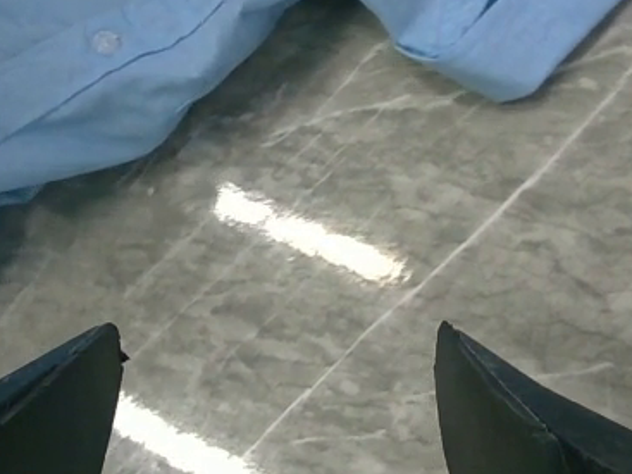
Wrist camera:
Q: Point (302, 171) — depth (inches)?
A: 13.9 inches.
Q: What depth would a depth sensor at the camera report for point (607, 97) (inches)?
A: 12.9 inches.
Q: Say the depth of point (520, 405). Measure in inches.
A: 3.8 inches.
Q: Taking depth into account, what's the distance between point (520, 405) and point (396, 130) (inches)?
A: 10.4 inches.
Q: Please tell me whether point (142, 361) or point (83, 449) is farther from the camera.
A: Point (142, 361).
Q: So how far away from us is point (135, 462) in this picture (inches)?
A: 13.4 inches.
